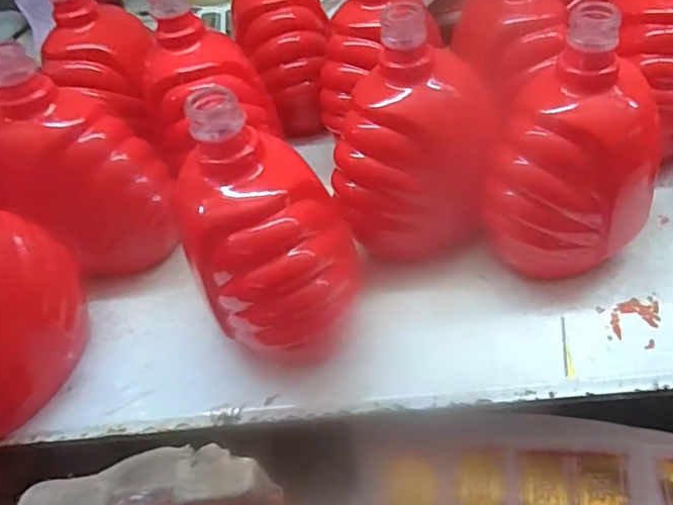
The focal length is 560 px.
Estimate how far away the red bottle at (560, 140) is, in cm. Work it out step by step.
Edge pixels: (613, 5), (523, 275)
Actual span ≈ 17.2 cm
Span in the image = √((613 - 523)² + (275 - 5)²) = 285 px
Distance from the camera = focal length × actual span / span in the image = 560 × 17.2 / 285 = 33.8 cm
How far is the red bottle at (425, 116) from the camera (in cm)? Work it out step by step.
Edge pixels: (424, 9), (369, 254)
Actual span ≈ 16.2 cm
Span in the image = √((424 - 369)² + (254 - 9)²) = 251 px
Distance from the camera = focal length × actual span / span in the image = 560 × 16.2 / 251 = 36.1 cm
